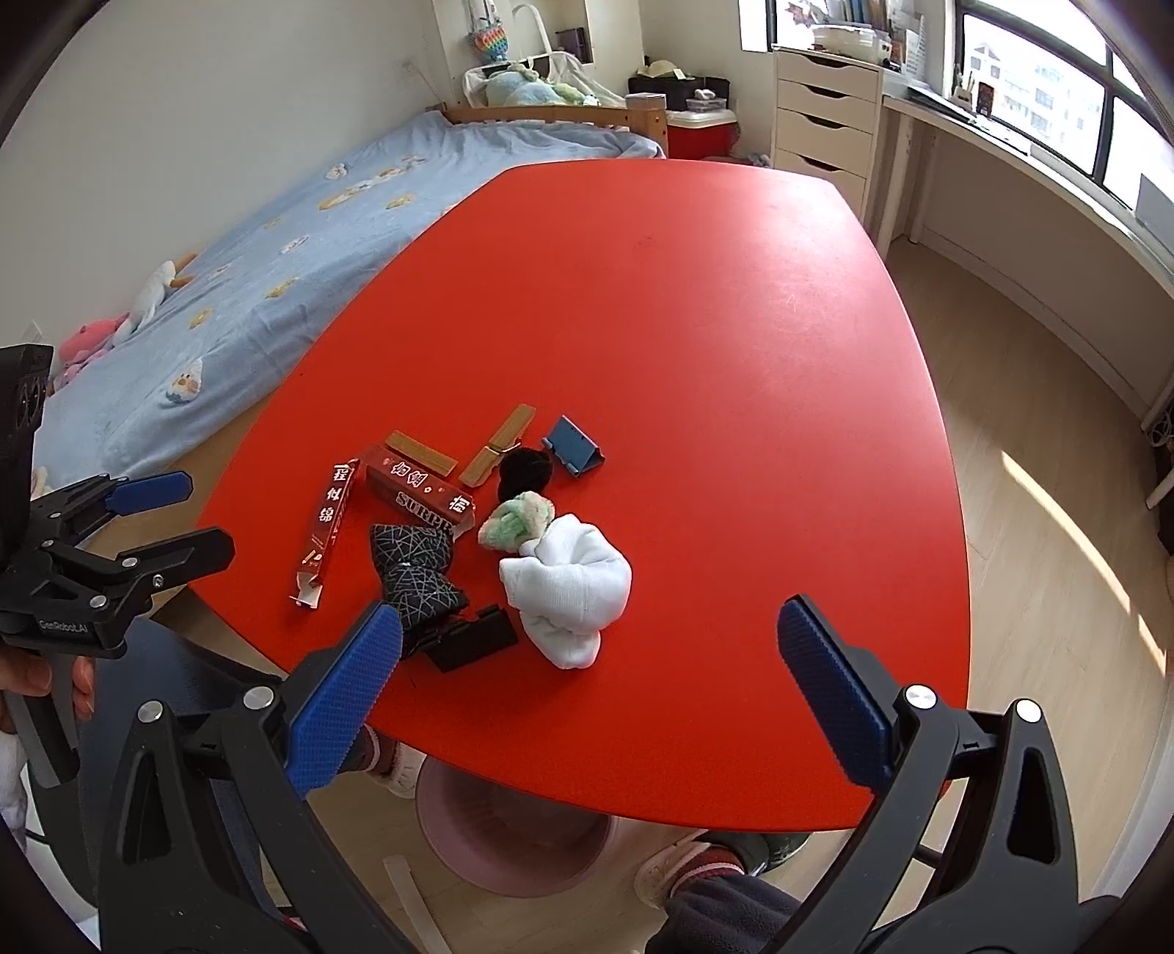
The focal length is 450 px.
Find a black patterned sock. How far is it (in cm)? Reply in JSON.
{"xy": [414, 572], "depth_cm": 18.5}
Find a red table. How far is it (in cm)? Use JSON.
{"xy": [698, 294], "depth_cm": 32.9}
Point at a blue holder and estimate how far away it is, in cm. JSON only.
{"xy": [572, 445], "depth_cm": 24.3}
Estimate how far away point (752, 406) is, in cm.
25.7
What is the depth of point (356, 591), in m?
0.218
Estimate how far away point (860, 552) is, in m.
0.196
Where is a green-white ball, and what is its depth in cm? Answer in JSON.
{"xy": [518, 518], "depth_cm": 21.3}
